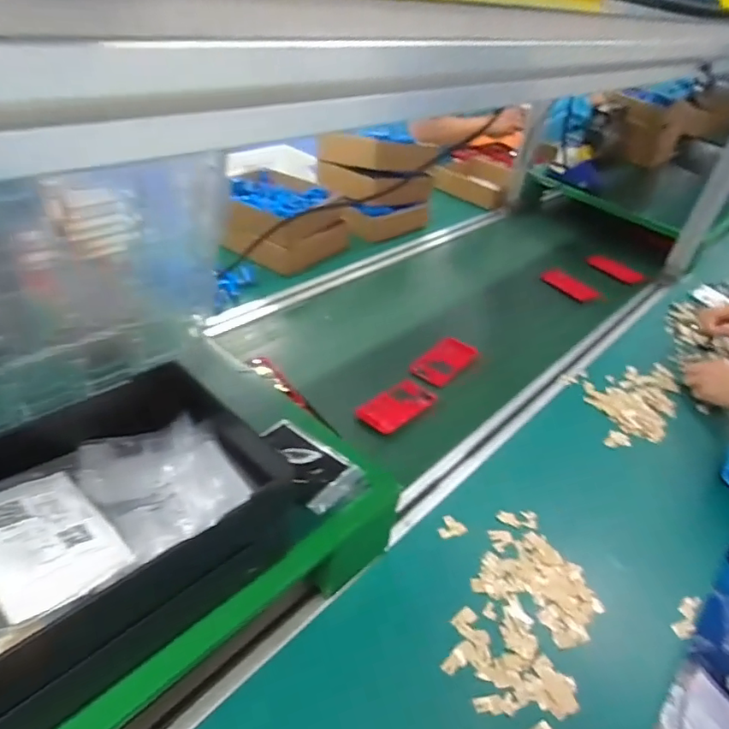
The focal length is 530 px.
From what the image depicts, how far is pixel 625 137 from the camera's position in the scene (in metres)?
1.59

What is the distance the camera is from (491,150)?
1.84 meters

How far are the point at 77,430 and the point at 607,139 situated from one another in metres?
1.59

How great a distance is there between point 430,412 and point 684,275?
800 millimetres

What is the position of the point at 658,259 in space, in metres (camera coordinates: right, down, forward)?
(0.698, -0.247, 1.240)

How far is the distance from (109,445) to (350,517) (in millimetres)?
213

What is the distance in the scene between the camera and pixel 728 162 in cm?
107.4

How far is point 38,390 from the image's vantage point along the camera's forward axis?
1.288 feet

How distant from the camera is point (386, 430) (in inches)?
28.32

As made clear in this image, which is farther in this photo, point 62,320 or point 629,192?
point 629,192

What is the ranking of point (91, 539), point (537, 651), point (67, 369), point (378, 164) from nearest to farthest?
point (91, 539) < point (67, 369) < point (537, 651) < point (378, 164)

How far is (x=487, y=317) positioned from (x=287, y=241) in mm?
429

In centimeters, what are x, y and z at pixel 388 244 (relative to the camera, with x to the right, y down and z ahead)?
(5.5, -26.4, 120.2)

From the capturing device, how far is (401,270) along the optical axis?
109.7 cm

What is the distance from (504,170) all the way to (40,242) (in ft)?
4.88

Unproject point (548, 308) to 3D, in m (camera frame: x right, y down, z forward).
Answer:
(0.376, -0.113, 1.075)

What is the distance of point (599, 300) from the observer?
1.08 meters

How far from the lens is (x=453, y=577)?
22.00 inches

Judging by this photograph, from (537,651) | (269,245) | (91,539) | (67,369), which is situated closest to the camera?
(91,539)

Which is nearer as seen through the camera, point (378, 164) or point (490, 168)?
point (378, 164)

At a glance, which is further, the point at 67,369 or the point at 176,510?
the point at 67,369

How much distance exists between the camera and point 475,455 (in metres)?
0.71

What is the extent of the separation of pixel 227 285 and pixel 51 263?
61.5 centimetres
